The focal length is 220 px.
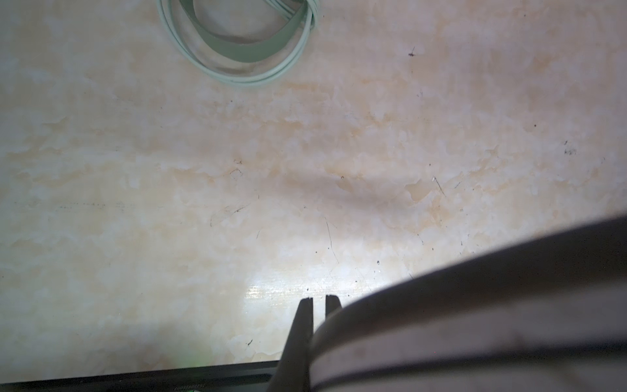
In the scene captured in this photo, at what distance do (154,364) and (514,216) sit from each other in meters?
0.550

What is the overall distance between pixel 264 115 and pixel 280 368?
27.6 centimetres

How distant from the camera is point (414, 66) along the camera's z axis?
334mm

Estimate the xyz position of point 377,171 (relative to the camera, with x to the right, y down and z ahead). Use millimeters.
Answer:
(88, -21, 320)

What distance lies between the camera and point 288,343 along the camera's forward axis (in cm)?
7.0

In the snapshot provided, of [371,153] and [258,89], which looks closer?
[258,89]

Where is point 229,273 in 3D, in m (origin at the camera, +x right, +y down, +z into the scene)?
(-0.112, 0.105, 0.281)

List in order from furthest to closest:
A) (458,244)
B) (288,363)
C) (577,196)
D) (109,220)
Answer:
1. (577,196)
2. (458,244)
3. (109,220)
4. (288,363)

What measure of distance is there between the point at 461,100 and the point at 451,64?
0.056m

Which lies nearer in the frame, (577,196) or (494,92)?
(494,92)

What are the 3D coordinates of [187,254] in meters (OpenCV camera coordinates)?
(-0.162, 0.080, 0.273)

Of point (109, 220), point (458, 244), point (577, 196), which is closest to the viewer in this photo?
point (109, 220)

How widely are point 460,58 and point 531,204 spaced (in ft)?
0.835

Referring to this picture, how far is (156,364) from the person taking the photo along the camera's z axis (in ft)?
0.869

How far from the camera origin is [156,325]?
266 mm

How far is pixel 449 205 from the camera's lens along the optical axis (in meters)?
0.338

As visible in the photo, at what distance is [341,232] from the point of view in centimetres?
30.8

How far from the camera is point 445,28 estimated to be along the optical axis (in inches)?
13.62

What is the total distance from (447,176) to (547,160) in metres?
0.196

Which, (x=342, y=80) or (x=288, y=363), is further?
(x=342, y=80)

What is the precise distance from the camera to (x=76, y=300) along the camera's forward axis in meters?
0.252

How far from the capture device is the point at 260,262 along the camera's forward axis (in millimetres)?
288

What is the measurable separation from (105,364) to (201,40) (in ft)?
1.255
